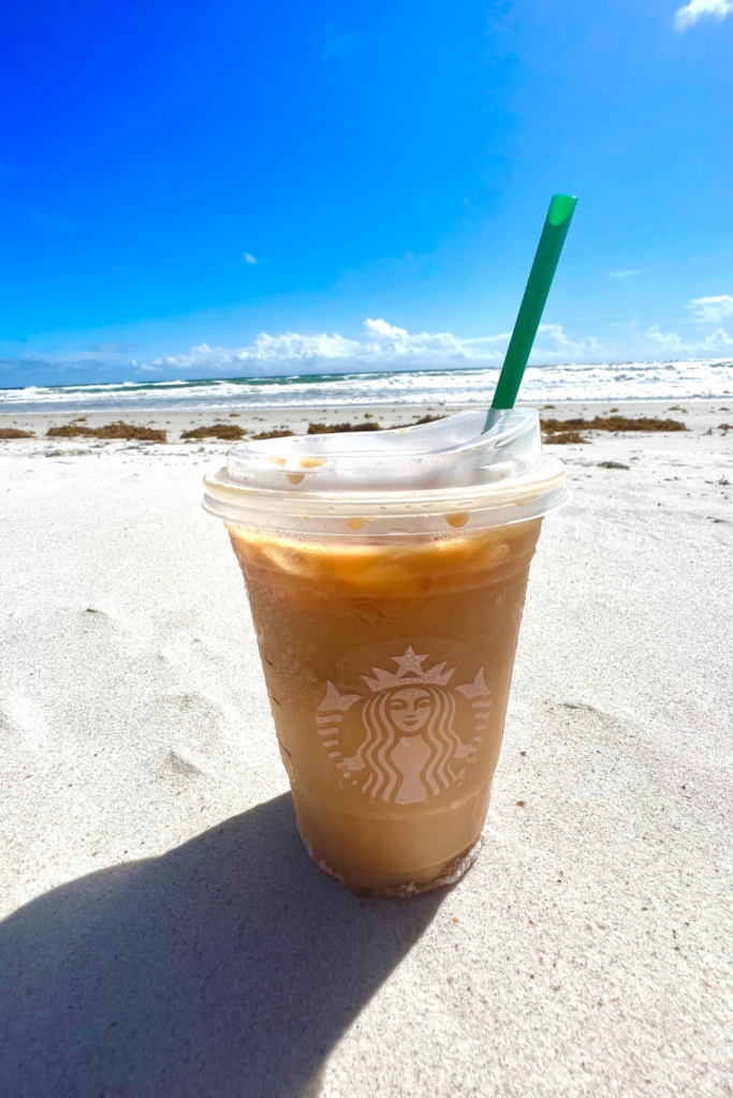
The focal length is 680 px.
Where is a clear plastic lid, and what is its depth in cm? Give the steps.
Location: (392, 477)
Edges: (207, 491), (562, 468)
Span in the image = √((562 - 207)² + (491 - 468)²) = 356 px
True span ≈ 9.5 cm
Distance from the camera = focal length · true span / span in the image = 680 · 9.5 / 356 = 18.1 cm
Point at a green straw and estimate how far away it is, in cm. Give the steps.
Location: (532, 305)
Edges: (488, 429), (567, 194)
Span in the image = √((567 - 488)² + (429 - 194)²) = 248 px
True span ≈ 7.4 cm
Distance from the camera = focal length · true span / span in the image = 680 · 7.4 / 248 = 20.3 cm
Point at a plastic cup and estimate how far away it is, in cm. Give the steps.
Location: (390, 628)
Edges: (385, 892), (393, 433)
Span in the image = √((393 - 385)² + (892 - 433)²) = 459 px
True span ≈ 12.8 cm
Distance from the camera = focal length · true span / span in the image = 680 · 12.8 / 459 = 19.0 cm
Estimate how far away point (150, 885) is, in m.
0.229
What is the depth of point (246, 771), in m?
0.279
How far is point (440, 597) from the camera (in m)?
0.183
